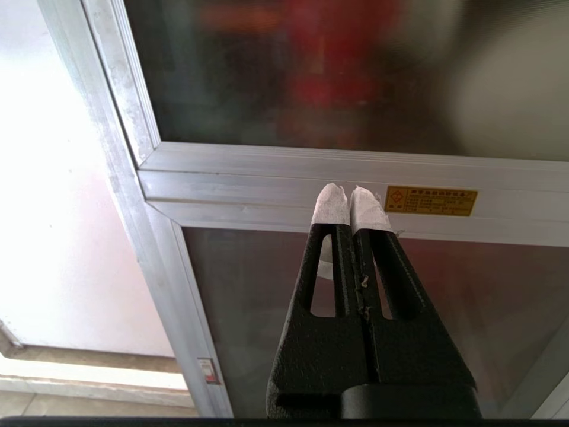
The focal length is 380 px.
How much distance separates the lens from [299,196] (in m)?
0.410

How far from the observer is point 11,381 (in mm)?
1222

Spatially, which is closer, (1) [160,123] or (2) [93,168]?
(1) [160,123]

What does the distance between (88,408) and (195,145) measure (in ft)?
3.828

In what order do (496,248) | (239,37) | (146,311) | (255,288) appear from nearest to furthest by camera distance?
(239,37), (496,248), (255,288), (146,311)

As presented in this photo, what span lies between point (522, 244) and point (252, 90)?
335 millimetres

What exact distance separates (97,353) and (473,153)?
1142 millimetres

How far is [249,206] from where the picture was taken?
16.89 inches

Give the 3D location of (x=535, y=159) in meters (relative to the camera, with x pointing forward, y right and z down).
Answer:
(0.353, 0.243, -0.052)

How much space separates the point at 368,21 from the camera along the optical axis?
300mm

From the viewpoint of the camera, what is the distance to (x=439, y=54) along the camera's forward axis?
308 millimetres

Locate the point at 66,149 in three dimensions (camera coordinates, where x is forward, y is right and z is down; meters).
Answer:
(0.690, -0.373, -0.110)

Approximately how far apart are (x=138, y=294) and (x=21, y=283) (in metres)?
0.286

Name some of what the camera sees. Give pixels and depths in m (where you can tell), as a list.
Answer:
- smaller dark glass panel (467,308)
- yellow label (430,201): 0.389 m

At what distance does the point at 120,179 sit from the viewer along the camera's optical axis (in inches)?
17.10

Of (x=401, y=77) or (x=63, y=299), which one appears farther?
(x=63, y=299)

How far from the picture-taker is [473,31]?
0.961 feet

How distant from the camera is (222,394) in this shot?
72.5cm
